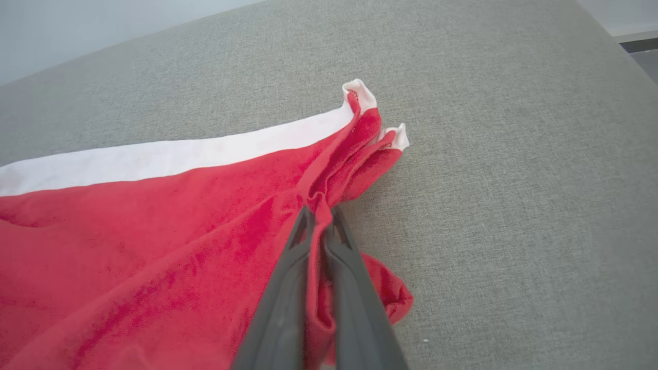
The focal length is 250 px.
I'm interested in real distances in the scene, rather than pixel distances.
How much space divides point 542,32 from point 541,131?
11.4 centimetres

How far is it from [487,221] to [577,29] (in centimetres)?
21.3

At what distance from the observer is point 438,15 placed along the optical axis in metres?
0.24

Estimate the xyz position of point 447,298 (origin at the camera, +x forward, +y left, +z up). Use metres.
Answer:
(0.145, -0.069, -0.055)

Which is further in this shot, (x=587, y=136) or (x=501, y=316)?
(x=587, y=136)

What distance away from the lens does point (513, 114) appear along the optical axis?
0.18 meters

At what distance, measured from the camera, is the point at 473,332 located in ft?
0.45

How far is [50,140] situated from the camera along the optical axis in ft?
0.83

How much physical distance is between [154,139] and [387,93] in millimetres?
209

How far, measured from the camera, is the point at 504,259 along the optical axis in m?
0.15

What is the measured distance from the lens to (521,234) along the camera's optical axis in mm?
151

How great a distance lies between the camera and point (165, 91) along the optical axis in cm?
25.1

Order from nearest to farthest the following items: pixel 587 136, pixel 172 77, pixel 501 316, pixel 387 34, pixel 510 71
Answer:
pixel 501 316 → pixel 587 136 → pixel 510 71 → pixel 387 34 → pixel 172 77

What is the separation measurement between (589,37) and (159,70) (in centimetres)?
42.2

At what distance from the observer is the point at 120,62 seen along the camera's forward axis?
0.30 m

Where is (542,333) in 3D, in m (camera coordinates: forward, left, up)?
(0.132, -0.116, -0.071)

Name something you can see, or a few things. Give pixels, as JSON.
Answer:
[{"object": "garment", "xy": [153, 231]}]

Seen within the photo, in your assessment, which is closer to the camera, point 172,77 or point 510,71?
point 510,71
